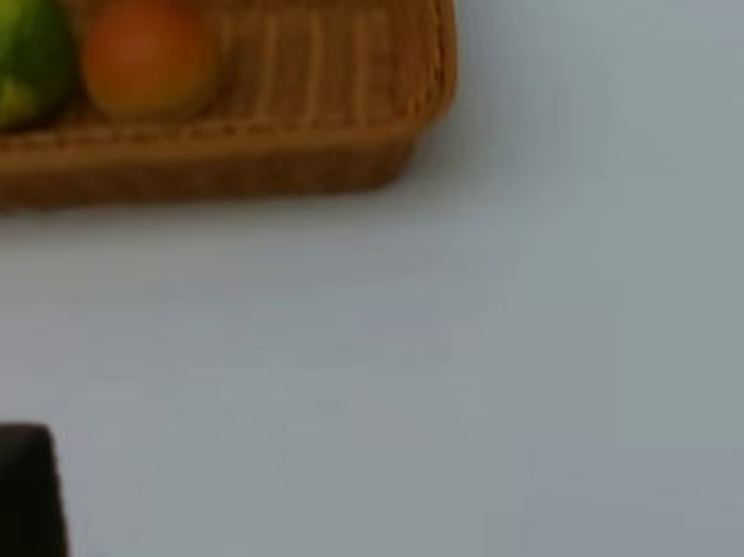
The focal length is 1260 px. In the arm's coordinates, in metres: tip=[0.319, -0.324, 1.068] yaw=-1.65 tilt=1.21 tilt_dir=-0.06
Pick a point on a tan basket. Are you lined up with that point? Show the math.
Tan basket: pixel (340, 129)
Where the gripper would land if lowered vertically: below the image
Offset right in the image ≈ -0.065 m
Offset up in the image ≈ 0.345 m
Image right, in the arm's axes = (cos(yaw), sin(yaw)) = (cos(-1.65), sin(-1.65)) = (-0.079, -0.997)
Image up, in the arm's axes = (-sin(yaw), cos(yaw)) = (0.997, -0.079)
Move = offset right * image right + offset up * image up = -0.065 * (-0.079, -0.997) + 0.345 * (0.997, -0.079) = (0.349, 0.038) m
New position = tip + move = (0.319, -0.324) + (0.349, 0.038) = (0.668, -0.286) m
Distance to move = sqrt(0.349^2 + 0.038^2) = 0.351 m
Lined up (within 0.02 m)? 0.351 >= 0.02, so no
